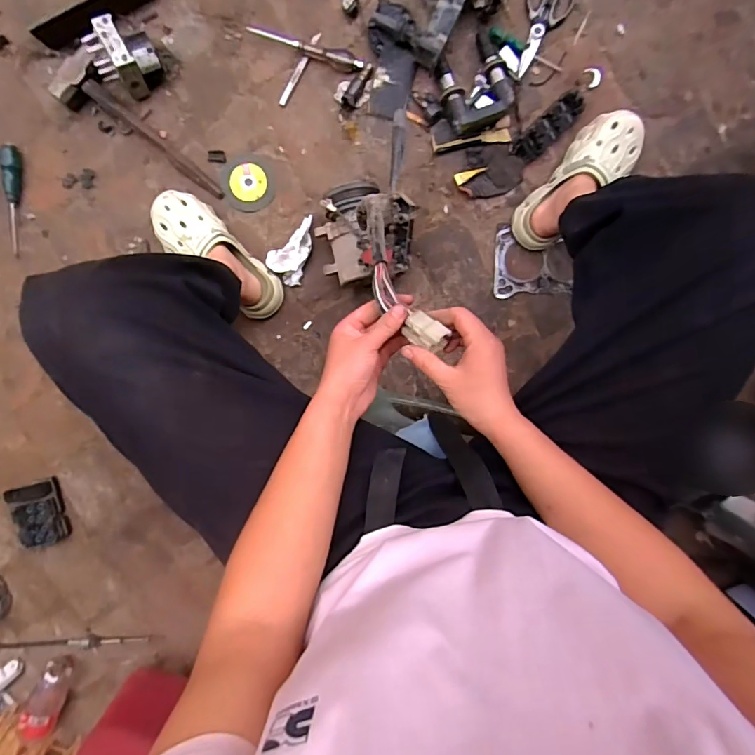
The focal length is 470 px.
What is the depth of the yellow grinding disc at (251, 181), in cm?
86.5
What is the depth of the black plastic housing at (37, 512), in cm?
90.4
